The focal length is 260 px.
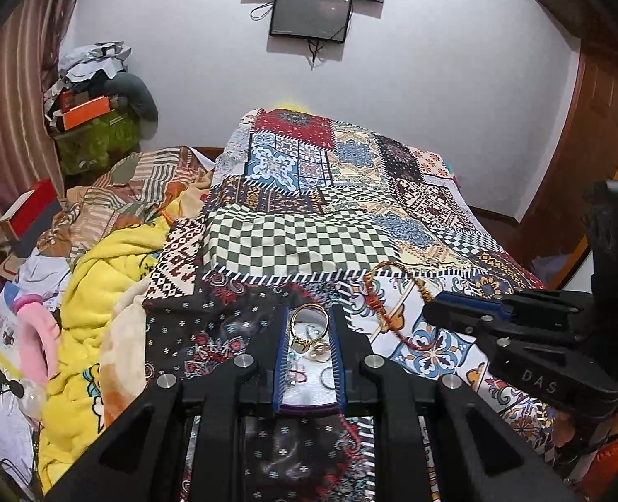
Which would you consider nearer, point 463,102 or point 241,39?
point 241,39

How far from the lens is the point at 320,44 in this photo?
104.0cm

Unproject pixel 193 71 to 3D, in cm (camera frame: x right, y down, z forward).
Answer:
(-67.2, -103.9, 108.9)

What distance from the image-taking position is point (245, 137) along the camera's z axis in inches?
24.24

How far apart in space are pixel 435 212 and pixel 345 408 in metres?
0.654

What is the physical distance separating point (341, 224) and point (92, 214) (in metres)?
0.703

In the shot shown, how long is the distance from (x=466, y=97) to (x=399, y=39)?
1.887 feet

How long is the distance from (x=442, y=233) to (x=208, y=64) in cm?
145.5

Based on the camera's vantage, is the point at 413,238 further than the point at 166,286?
Yes

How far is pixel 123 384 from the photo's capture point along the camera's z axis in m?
0.197

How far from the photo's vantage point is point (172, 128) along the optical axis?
52.15 inches

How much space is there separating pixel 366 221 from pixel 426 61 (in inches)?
54.33

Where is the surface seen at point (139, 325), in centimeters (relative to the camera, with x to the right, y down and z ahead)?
(-19.3, 8.6, 23.6)

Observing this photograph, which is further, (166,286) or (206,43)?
(206,43)

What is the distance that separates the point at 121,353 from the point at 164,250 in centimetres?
15.4

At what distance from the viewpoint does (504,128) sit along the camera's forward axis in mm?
1275

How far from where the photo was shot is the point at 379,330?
0.264 meters

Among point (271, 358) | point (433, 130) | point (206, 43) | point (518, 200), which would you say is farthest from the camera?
point (518, 200)

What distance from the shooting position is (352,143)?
2.368 feet

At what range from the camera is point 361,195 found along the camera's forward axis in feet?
1.799

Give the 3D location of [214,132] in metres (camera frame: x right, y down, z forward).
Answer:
(-0.590, -0.734, 1.388)

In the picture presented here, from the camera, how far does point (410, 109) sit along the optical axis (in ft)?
4.233

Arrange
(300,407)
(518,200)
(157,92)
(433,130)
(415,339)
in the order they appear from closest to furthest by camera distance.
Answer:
(300,407) < (415,339) < (157,92) < (433,130) < (518,200)
